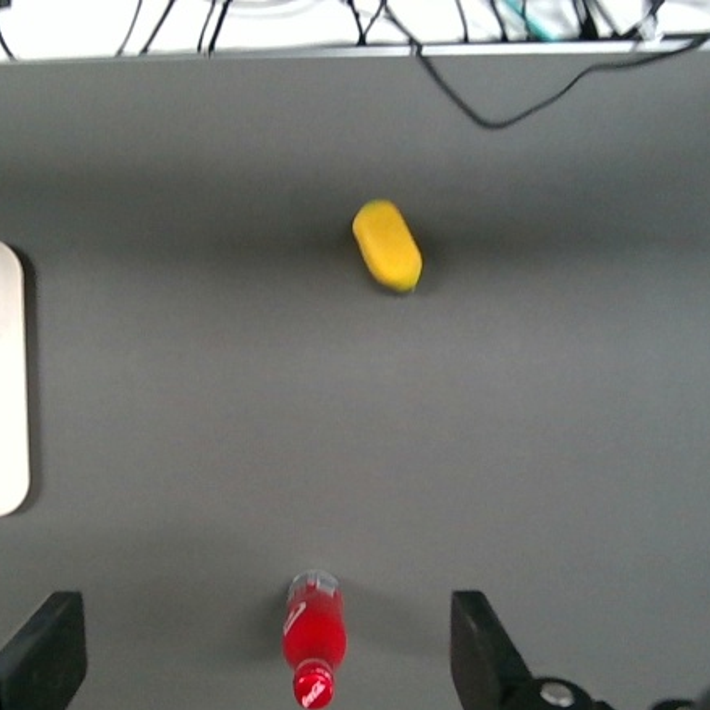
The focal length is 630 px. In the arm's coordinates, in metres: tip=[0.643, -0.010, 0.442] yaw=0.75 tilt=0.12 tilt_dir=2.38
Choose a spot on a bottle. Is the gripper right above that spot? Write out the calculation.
Bottle: pixel (314, 633)
Where the gripper would land: (297, 439)
Gap right in the image ≈ 0.012 m
Gap up in the image ≈ -0.138 m
Image right, in the arm's axes = (cos(yaw), sin(yaw)) = (cos(0.75), sin(0.75)) = (0.732, 0.682)
Image up, in the arm's axes = (-sin(yaw), cos(yaw)) = (-0.682, 0.732)
Move = gap right · image right + gap up · image up = 0.012 · (0.732, 0.682) + (-0.138) · (-0.682, 0.732) = (0.103, -0.093) m
New position = tip + move = (0.643, -0.010) + (0.103, -0.093) = (0.746, -0.103) m
Distance to move = √(0.103² + (-0.093)²) = 0.139 m
Lined up (within 0.02 m)? 0.139 ≥ 0.02, so no
